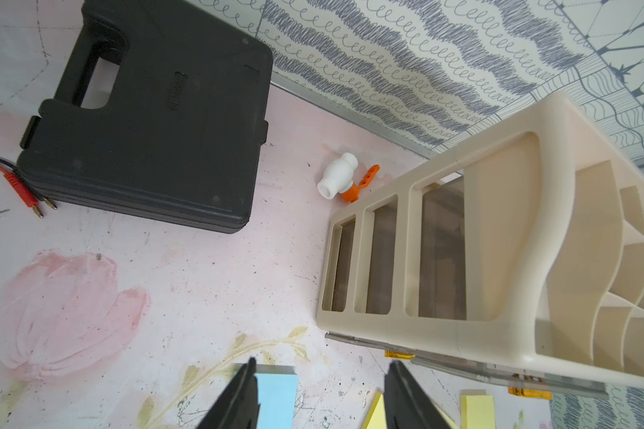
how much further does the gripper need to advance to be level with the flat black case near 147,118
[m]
Looks like 0.21 m.
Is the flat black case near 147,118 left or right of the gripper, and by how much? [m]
0.17 m to the left, more or less.
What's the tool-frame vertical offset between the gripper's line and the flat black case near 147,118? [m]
Go 0.06 m up.
